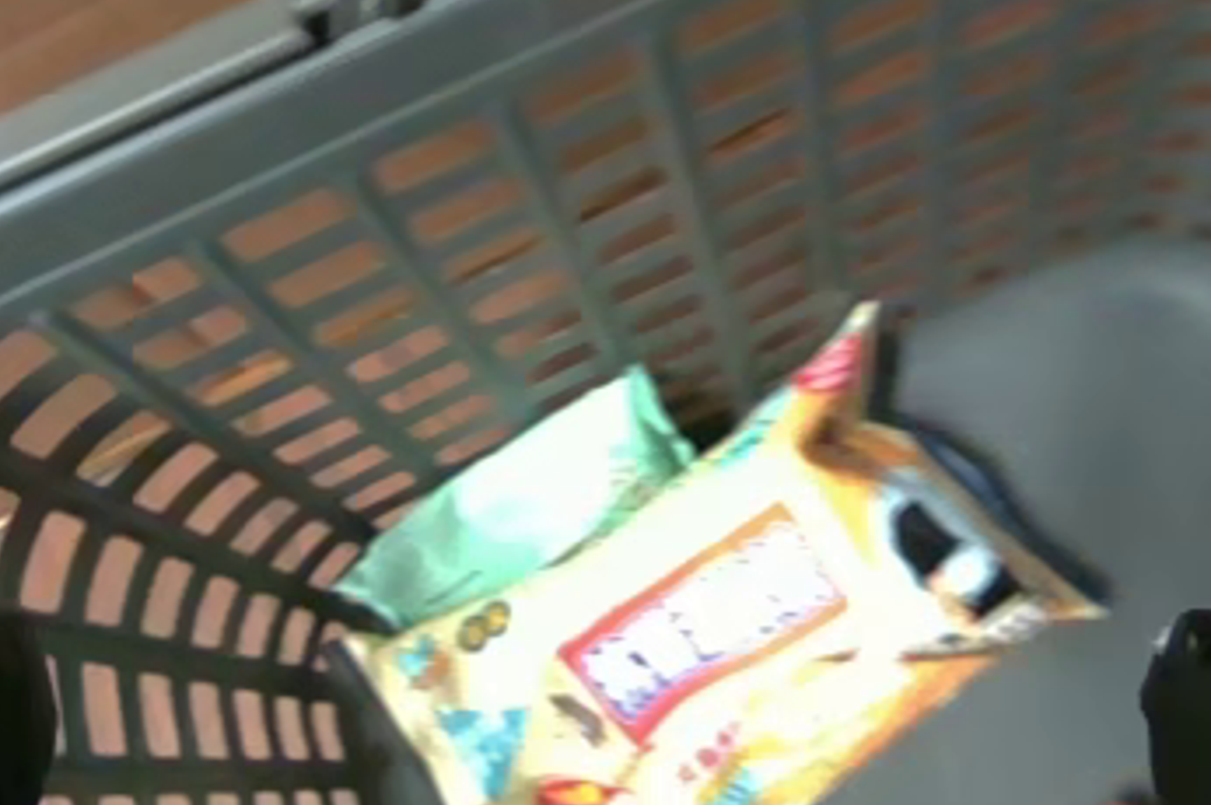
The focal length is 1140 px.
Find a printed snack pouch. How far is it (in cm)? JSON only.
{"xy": [638, 701], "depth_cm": 35.0}
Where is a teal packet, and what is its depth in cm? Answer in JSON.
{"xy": [568, 481], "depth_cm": 36.3}
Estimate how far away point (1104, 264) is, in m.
0.399
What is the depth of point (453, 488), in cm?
36.0
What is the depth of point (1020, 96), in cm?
29.2
